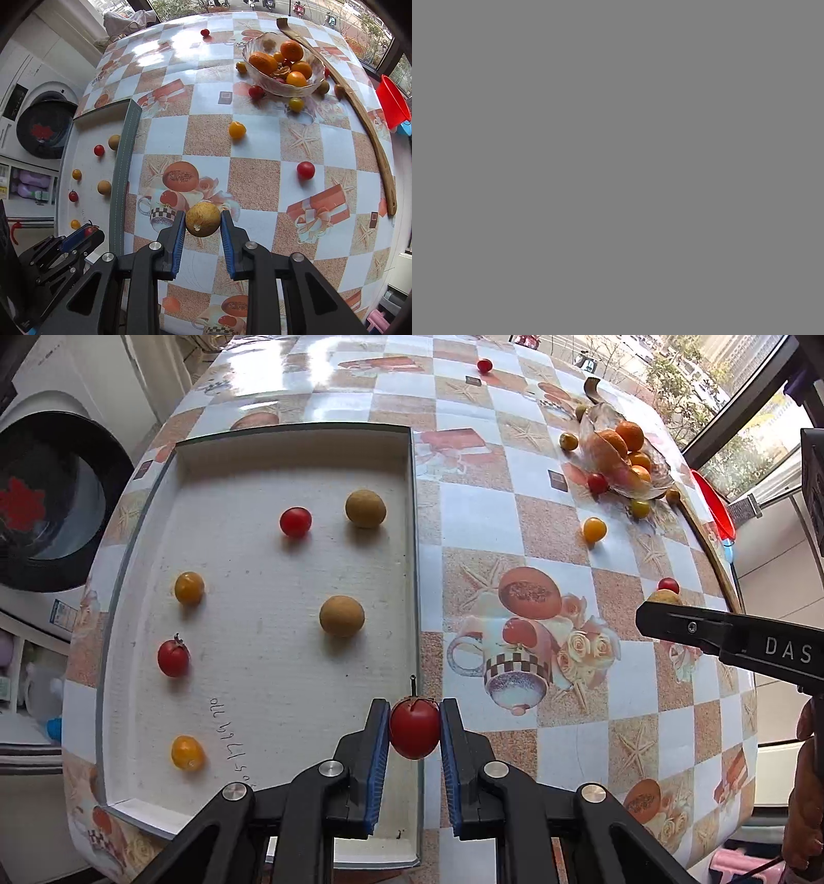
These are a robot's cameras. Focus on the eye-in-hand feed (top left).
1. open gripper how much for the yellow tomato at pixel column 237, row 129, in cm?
roughly 2.2 cm
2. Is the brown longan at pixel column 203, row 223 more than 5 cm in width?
nope
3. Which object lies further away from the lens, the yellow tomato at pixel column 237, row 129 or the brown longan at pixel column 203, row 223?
the yellow tomato
